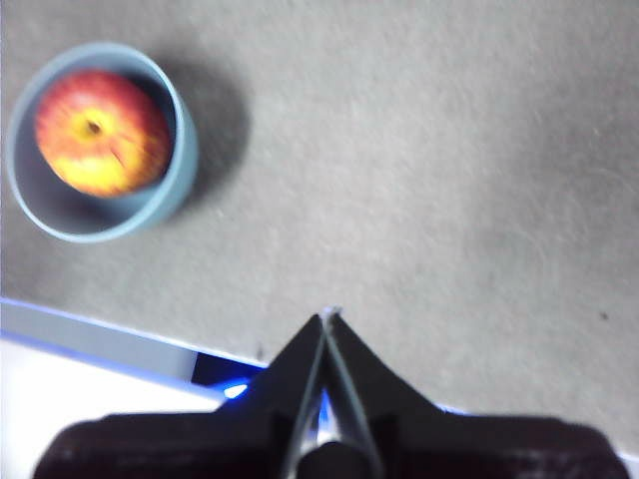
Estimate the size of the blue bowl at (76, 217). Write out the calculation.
True span ≈ 12.3 cm
Edge pixels: (8, 175), (186, 109)
Span in pixels = √((186 - 8)² + (175 - 109)²) = 190 px
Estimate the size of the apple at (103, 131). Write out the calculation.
True span ≈ 7.1 cm
Edge pixels: (51, 166), (151, 100)
Span in pixels = √((151 - 51)² + (166 - 100)²) = 120 px
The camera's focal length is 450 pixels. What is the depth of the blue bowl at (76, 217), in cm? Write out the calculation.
Distance from the camera = focal length × true span / span in pixels = 450 × 12.3 / 190 = 29.1 cm
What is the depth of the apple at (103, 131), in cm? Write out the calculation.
Distance from the camera = focal length × true span / span in pixels = 450 × 7.1 / 120 = 26.6 cm
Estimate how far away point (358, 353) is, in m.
0.10
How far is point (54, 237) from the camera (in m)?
0.34
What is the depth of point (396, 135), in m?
0.30
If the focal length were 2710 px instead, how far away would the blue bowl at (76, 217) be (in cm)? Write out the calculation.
Distance from the camera = focal length × true span / span in pixels = 2710 × 12.3 / 190 = 175.4 cm
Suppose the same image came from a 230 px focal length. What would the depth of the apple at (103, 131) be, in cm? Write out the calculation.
Distance from the camera = focal length × true span / span in pixels = 230 × 7.1 / 120 = 13.6 cm
